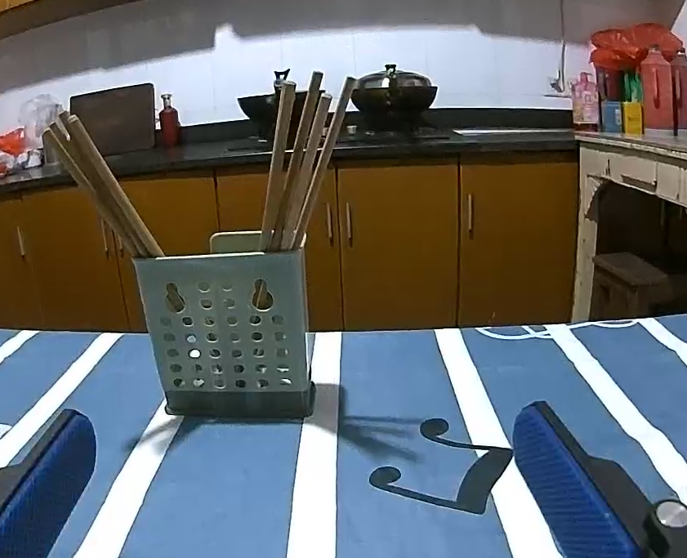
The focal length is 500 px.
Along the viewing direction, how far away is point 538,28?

1.89 m

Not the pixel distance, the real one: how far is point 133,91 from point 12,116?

0.72 m

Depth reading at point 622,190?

1.47 m

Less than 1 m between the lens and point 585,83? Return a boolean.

false

